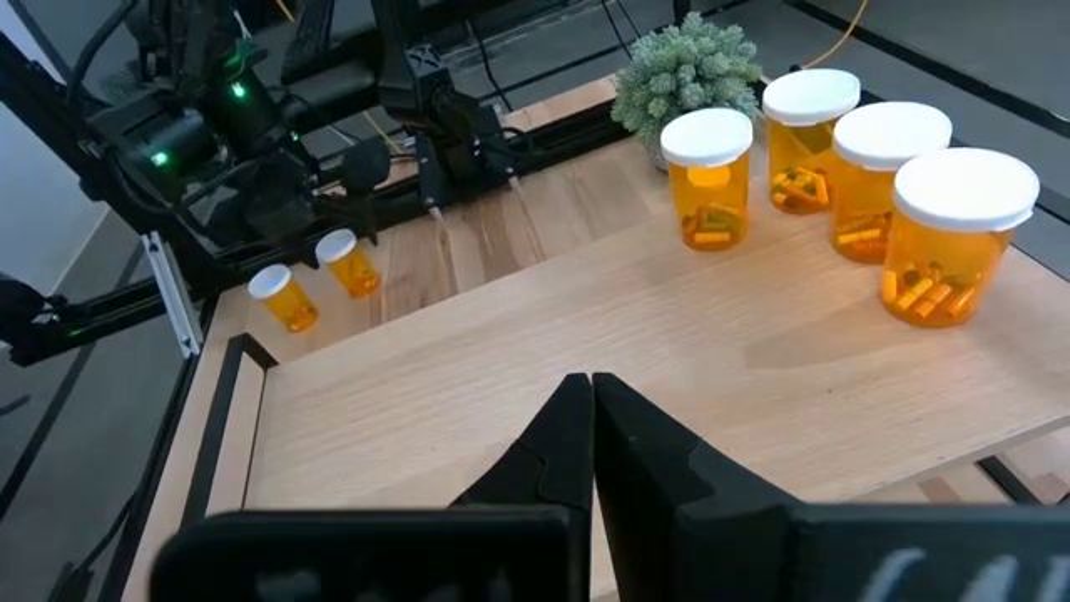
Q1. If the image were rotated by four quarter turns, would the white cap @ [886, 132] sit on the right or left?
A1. right

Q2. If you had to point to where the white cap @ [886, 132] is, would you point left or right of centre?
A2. right

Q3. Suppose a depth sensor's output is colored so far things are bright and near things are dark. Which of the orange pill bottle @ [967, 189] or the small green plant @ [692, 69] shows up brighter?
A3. the small green plant

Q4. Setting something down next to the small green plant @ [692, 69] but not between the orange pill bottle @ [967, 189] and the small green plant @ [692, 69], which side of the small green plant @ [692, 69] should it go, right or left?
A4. left

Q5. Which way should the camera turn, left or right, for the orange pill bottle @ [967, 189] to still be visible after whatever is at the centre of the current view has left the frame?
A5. right

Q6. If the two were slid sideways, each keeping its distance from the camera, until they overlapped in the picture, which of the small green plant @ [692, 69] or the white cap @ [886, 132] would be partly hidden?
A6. the small green plant

